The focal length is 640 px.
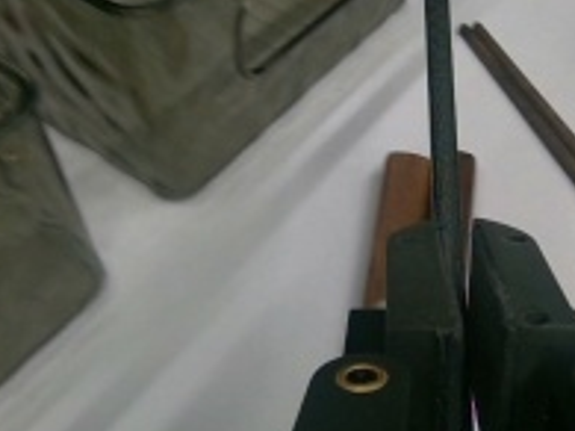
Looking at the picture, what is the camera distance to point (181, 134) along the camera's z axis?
20.0 cm

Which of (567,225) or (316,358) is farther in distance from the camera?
(567,225)

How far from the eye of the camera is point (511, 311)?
0.074 m

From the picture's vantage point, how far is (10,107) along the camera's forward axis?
0.156m

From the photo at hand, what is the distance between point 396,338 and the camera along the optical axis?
7.5 centimetres

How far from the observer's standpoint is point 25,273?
0.172 meters

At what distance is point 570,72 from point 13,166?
0.724 feet

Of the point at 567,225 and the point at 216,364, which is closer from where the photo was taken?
the point at 216,364

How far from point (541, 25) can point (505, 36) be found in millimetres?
21

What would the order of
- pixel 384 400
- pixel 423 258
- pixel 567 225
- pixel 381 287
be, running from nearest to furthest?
pixel 384 400 < pixel 423 258 < pixel 381 287 < pixel 567 225

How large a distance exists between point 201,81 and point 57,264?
6.4 cm

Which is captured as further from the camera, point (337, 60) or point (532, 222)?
point (337, 60)

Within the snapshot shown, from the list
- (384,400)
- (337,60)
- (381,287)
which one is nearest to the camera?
(384,400)

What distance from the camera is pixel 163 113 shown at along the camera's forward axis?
192 mm

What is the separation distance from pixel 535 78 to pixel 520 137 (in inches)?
1.47

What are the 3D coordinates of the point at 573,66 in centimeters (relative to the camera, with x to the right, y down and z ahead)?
(12.6, -6.6, 26.8)

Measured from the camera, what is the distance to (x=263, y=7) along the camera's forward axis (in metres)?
0.198

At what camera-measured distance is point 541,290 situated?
0.259 feet

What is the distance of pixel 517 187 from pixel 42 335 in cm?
16.3

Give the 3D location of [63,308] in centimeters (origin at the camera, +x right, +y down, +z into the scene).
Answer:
(-6.2, 2.6, 19.4)

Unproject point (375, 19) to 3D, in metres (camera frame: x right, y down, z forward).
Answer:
(0.038, -0.083, 0.272)

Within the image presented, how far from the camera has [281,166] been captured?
23.3cm

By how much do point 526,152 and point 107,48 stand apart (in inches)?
6.00
